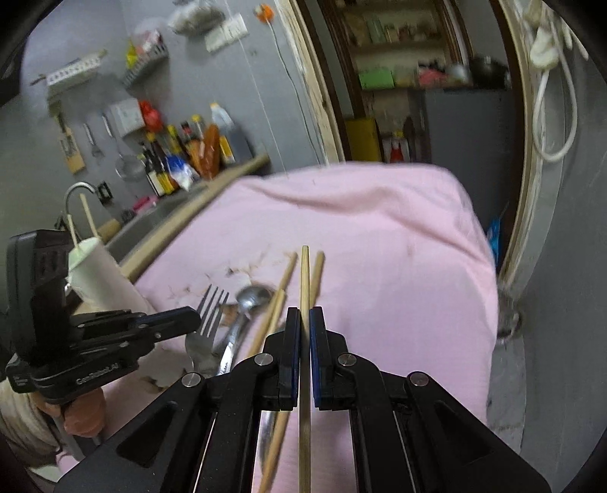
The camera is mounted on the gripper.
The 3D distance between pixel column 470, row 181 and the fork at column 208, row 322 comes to 1194mm.
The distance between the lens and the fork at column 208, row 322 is 188mm.
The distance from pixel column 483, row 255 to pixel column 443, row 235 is 50mm.
